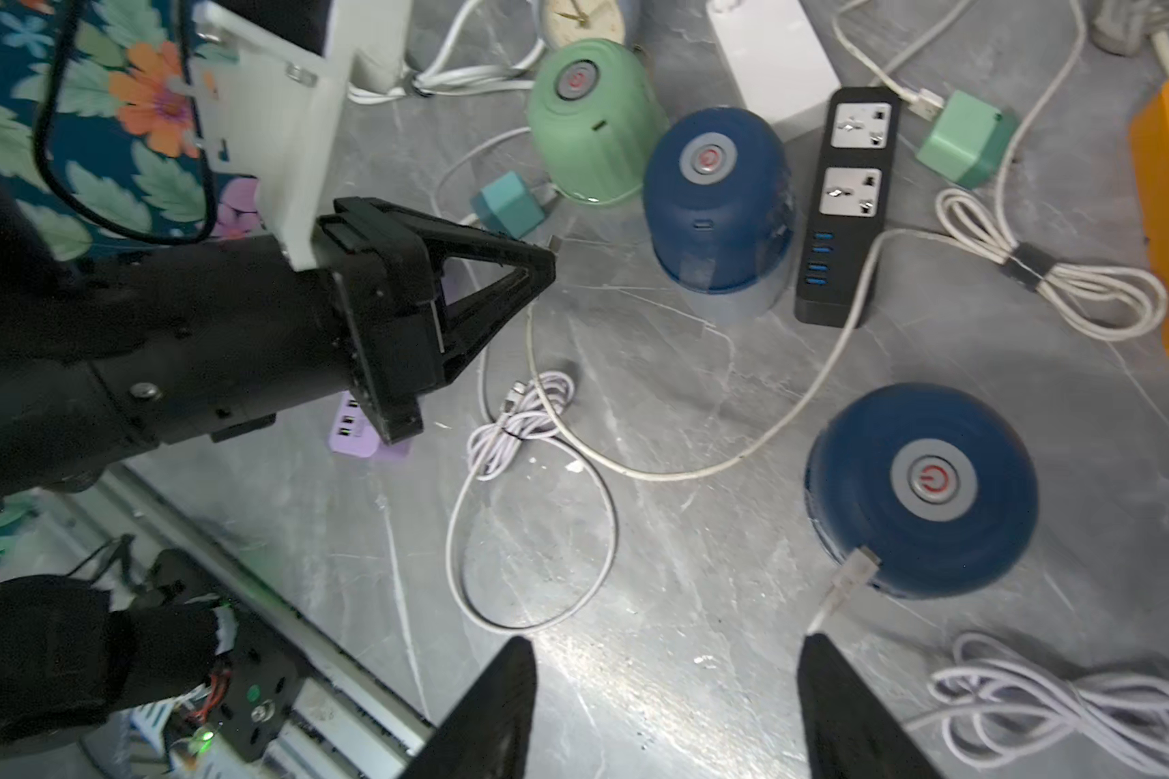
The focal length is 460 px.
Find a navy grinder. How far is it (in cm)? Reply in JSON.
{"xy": [716, 198], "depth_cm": 23.2}
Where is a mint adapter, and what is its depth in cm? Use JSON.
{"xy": [967, 138], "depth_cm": 29.1}
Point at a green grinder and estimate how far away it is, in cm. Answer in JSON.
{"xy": [598, 121], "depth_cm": 26.9}
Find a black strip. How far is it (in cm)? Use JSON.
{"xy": [845, 207], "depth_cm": 30.1}
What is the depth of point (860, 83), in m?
0.355
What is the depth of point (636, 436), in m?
0.334
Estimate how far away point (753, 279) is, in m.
0.272
